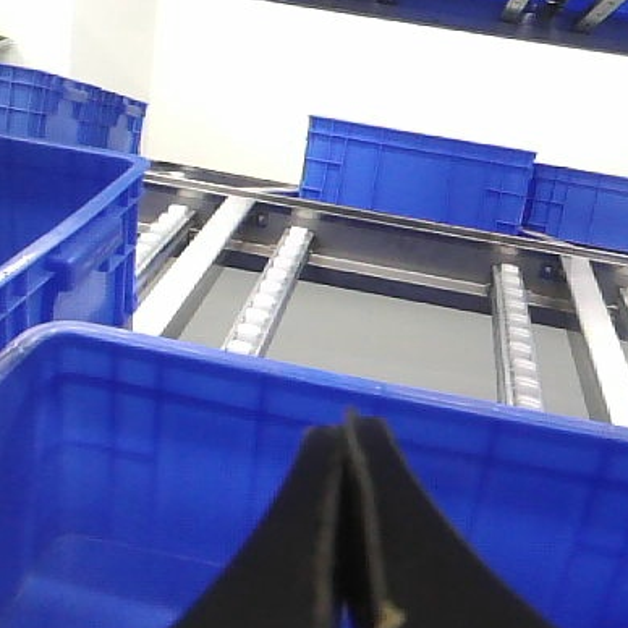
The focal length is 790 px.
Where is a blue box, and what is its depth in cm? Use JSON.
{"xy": [376, 169], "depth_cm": 153.7}
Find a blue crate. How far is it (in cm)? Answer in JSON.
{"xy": [16, 227], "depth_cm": 83.8}
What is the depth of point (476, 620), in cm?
6.7
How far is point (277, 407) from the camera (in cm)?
48.3
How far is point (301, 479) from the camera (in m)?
0.095
